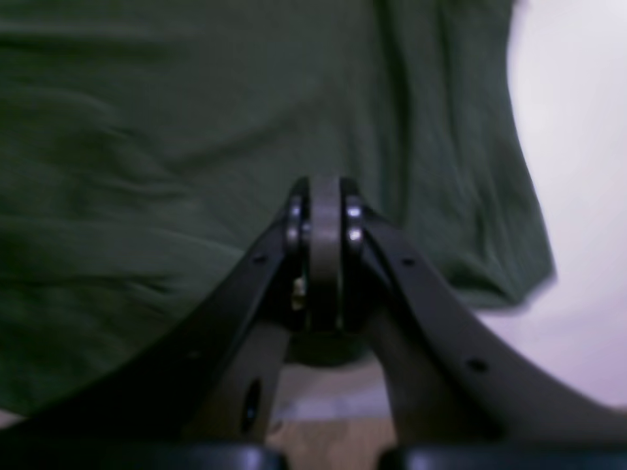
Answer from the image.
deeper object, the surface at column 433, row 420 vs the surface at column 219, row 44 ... surface at column 219, row 44
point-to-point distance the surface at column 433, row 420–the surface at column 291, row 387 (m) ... 0.15
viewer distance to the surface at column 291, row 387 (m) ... 0.20
